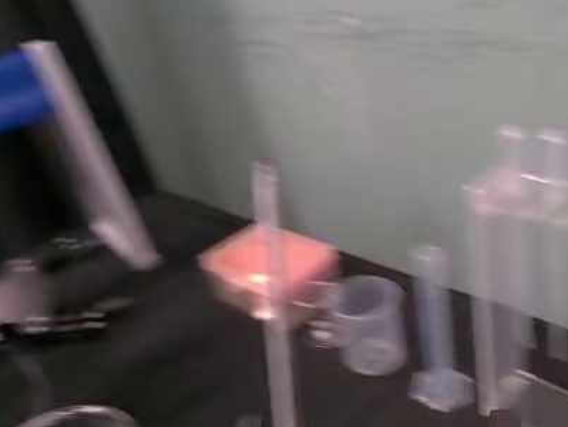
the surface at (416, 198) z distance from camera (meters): 0.894
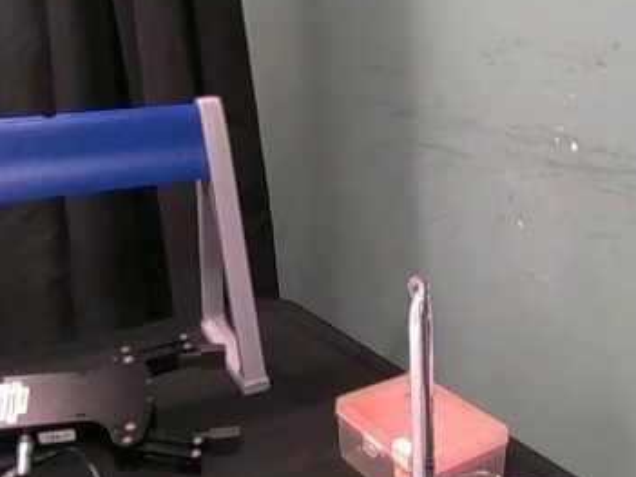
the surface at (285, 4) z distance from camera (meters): 1.367
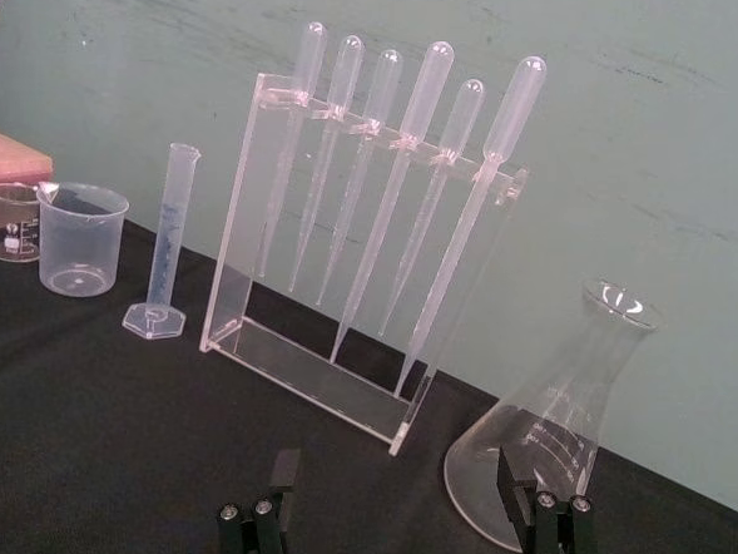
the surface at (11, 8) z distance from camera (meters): 0.778
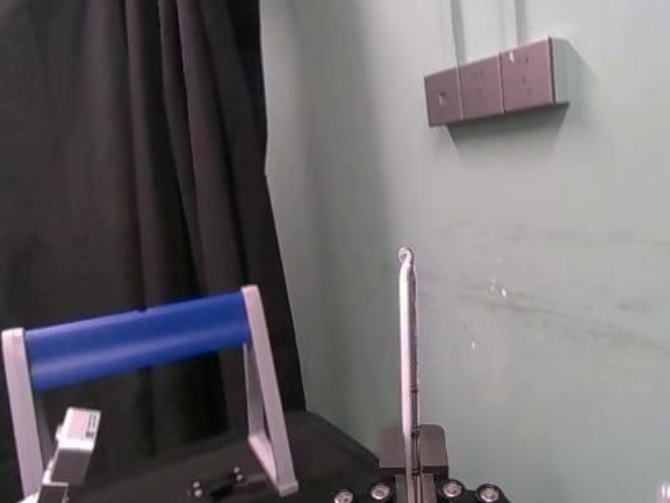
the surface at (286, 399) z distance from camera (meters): 1.113
